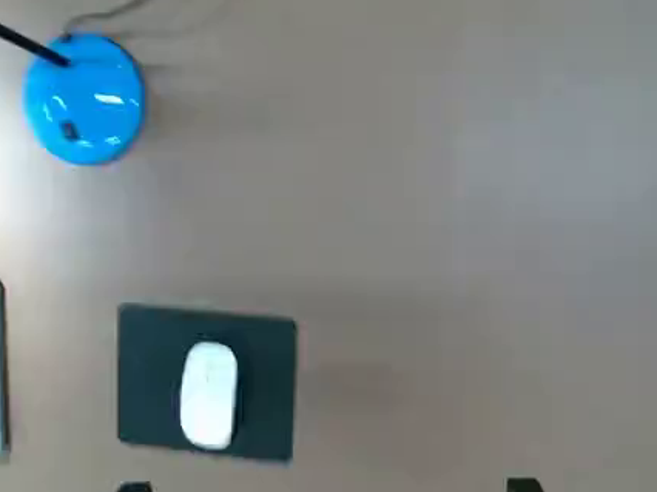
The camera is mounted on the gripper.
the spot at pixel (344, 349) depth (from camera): 62.8cm
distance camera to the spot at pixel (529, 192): 57.7cm
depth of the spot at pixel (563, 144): 56.8cm
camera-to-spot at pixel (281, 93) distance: 62.9cm
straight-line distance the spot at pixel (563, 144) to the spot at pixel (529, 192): 5.5cm
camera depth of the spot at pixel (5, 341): 71.7cm
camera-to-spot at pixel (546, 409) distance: 58.4cm
